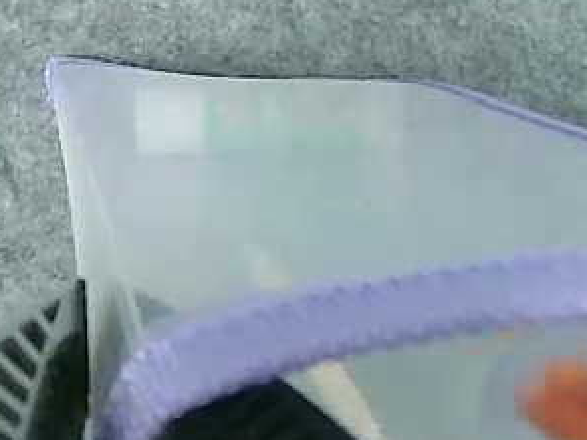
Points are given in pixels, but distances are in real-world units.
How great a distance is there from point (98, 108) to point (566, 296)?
199 millimetres

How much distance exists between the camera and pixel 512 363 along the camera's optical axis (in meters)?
0.314

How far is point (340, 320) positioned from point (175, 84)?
0.660 feet

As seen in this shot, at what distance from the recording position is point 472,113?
1.037 feet

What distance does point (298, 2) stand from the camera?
309 mm

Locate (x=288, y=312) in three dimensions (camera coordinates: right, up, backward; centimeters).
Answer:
(-0.1, -1.0, -9.8)

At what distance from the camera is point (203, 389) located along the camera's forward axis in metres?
0.097

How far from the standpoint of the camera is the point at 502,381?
0.310 metres

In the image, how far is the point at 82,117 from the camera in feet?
0.882

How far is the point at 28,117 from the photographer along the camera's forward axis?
0.916 ft

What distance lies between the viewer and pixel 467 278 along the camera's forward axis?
0.324 ft

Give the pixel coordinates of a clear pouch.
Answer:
(363, 183)

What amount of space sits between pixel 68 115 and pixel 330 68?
0.093 meters

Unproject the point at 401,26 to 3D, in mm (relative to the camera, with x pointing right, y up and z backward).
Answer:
(38, 68, -319)
